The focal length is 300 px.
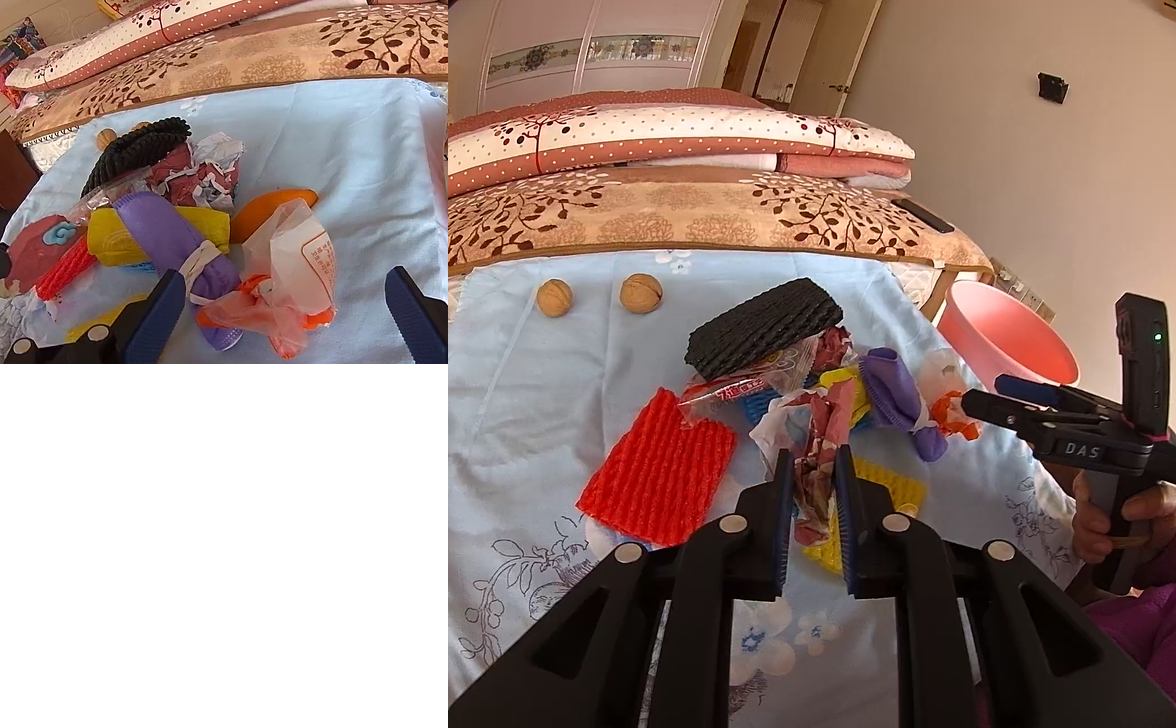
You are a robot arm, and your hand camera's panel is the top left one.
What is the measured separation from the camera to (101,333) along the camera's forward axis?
0.245 ft

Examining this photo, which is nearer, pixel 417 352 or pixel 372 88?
pixel 417 352

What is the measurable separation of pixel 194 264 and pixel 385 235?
4.43 inches

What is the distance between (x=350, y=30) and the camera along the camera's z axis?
418 millimetres

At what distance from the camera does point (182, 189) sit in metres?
0.220

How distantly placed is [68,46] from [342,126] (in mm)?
1282

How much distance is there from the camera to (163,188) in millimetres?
231

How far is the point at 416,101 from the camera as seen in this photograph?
236mm

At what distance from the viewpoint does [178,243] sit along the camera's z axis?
162 mm

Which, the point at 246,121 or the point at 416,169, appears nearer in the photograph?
the point at 416,169

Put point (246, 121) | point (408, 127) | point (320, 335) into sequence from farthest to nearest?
point (246, 121)
point (408, 127)
point (320, 335)

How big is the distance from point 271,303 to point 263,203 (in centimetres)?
8.7

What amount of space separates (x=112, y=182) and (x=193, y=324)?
0.372 ft

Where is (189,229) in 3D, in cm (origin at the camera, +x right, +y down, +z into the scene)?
(-2.0, 2.6, 16.8)

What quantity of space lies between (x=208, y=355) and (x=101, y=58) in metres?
0.927

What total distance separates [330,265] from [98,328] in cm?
10.3

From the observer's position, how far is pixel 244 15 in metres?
0.623

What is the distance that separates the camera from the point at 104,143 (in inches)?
15.54

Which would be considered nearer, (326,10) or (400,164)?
(400,164)

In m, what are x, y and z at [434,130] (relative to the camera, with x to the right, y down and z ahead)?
(0.187, -0.049, 0.218)

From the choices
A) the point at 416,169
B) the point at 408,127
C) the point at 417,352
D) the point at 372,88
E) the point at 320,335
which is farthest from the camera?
the point at 372,88

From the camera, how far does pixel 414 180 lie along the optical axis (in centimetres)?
17.3

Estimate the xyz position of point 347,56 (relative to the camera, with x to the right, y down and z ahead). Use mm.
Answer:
(173, -187, 386)
